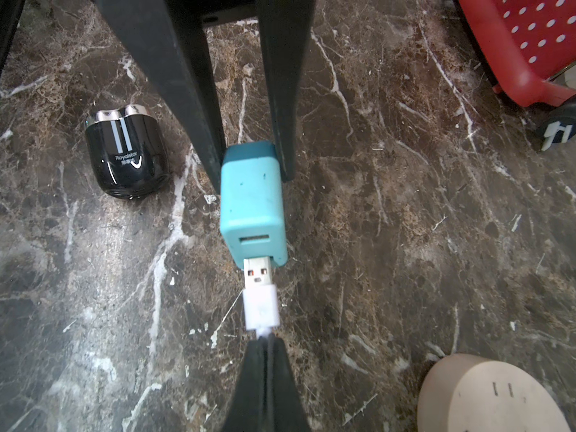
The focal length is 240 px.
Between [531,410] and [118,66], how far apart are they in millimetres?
441

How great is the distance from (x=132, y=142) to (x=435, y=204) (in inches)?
11.40

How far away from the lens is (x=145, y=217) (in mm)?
192

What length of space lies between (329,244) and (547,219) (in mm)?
260

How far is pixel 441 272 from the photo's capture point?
0.243 metres

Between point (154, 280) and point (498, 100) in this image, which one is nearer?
point (154, 280)

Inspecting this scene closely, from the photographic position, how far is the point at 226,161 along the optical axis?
0.106 metres

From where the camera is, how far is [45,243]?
169 millimetres

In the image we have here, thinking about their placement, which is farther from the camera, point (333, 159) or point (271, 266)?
point (333, 159)

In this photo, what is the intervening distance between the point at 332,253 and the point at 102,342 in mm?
190

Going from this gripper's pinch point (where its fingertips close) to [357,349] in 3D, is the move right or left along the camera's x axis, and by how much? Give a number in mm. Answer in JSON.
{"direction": "right", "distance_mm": 64}

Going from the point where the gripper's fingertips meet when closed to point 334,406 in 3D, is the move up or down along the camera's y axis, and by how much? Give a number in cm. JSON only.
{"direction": "down", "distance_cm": 8.2}

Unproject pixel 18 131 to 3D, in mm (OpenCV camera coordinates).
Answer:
(-235, -69, 188)

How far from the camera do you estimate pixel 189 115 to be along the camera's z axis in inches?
3.56

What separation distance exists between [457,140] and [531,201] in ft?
0.331

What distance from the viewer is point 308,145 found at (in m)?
0.254

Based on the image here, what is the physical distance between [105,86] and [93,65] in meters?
0.028

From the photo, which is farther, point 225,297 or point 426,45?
point 426,45

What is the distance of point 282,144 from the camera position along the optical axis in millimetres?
104

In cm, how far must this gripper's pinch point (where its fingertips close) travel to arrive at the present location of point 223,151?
8.4

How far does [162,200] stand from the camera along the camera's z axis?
200 mm

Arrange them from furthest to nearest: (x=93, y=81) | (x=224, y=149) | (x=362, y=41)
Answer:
(x=362, y=41), (x=93, y=81), (x=224, y=149)

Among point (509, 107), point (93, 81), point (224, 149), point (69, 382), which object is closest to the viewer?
point (224, 149)

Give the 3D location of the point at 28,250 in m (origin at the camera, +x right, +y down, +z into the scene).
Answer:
(-0.196, 0.024, 0.164)

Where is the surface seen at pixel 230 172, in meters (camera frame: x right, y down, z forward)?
(-0.025, -0.017, 0.102)

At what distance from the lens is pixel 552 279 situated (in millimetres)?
272

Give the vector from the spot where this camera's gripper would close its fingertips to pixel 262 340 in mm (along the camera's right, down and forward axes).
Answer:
(-1, -7, -5)
